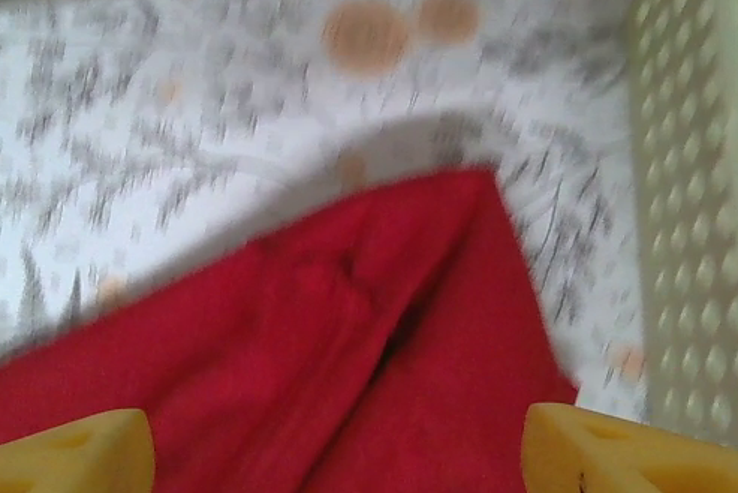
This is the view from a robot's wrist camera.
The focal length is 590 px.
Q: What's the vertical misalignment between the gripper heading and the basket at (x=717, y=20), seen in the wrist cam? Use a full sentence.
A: Relative to where the jaws point in the wrist view, the basket at (x=717, y=20) is 0.048 m up.
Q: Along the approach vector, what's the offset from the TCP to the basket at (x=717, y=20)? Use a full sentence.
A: Along the gripper's pointing direction, the basket at (x=717, y=20) lies ahead of the fingertips by 0.128 m.
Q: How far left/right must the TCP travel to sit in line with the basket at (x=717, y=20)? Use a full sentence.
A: To line the gripper up with the basket at (x=717, y=20), it needs to move 0.127 m to the right.
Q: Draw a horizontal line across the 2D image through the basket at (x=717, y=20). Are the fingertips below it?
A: Yes.
